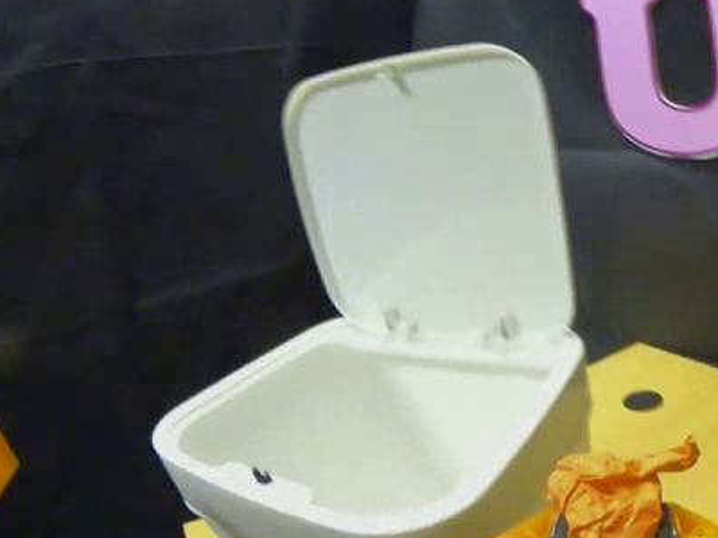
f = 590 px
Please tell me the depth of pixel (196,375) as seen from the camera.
Roughly 1.414m
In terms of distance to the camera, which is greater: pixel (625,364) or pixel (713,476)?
Pixel (625,364)
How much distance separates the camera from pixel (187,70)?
Roughly 1.199m
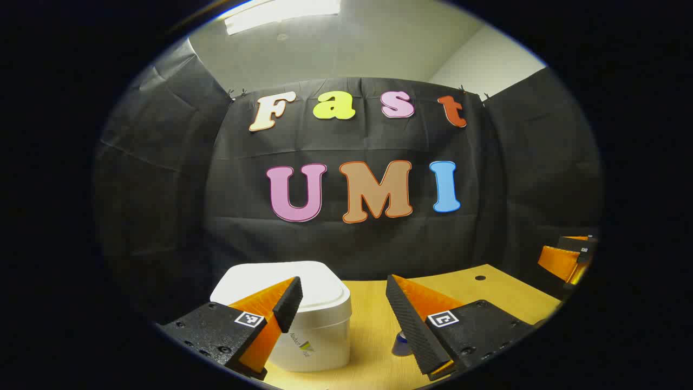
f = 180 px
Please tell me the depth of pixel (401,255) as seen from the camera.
Roughly 0.747m
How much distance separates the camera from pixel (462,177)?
Roughly 0.724m
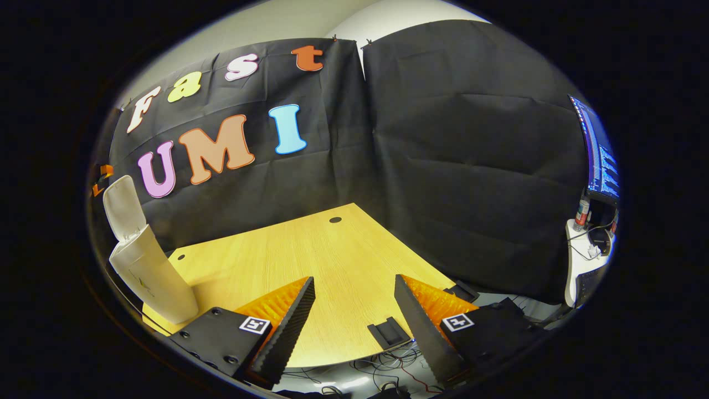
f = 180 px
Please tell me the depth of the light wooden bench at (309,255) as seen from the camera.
Roughly 0.585m
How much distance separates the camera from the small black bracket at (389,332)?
Roughly 0.273m
